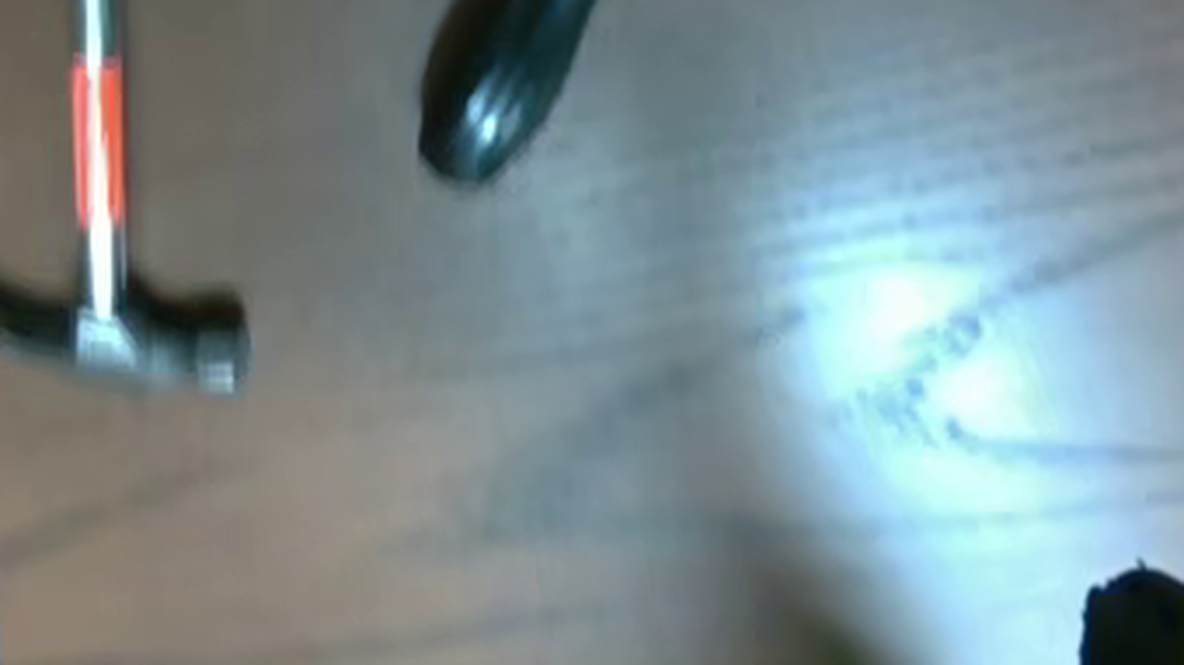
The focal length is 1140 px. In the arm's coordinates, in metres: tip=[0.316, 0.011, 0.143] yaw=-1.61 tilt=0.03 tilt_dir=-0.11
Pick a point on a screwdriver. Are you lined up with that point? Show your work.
Screwdriver: at (499, 78)
Spot straight below the gripper: (536, 101)
Gap right in the image ≈ -0.007 m
Gap up in the image ≈ 0.005 m
Image right, in the arm's axes = (cos(yaw), sin(yaw)) = (cos(-1.61), sin(-1.61)) = (-0.039, -0.999)
Image up, in the arm's axes = (-sin(yaw), cos(yaw)) = (0.999, -0.039)
Move = gap right * image right + gap up * image up = -0.007 * (-0.039, -0.999) + 0.005 * (0.999, -0.039) = (0.005, 0.007) m
Target = tip + move = (0.316, 0.011) + (0.005, 0.007) = (0.321, 0.018) m
Length of the move = sqrt(0.005^2 + 0.007^2) = 0.009 m
Lined up (within 0.02 m)? 0.009 < 0.02, so yes
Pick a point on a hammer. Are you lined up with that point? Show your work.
Hammer: at (158, 342)
Spot straight below the gripper: (536, 101)
Gap right in the image ≈ -0.085 m
Gap up in the image ≈ -0.061 m
Image right, in the arm's axes = (cos(yaw), sin(yaw)) = (cos(-1.61), sin(-1.61)) = (-0.039, -0.999)
Image up, in the arm's axes = (-sin(yaw), cos(yaw)) = (0.999, -0.039)
Move = gap right * image right + gap up * image up = -0.085 * (-0.039, -0.999) + (-0.061) * (0.999, -0.039) = (-0.058, 0.087) m
Target = tip + move = (0.316, 0.011) + (-0.058, 0.087) = (0.258, 0.098) m
Length of the move = sqrt((-0.058)^2 + 0.087^2) = 0.105 m
Lined up (within 0.02 m)? 0.105 >= 0.02, so no
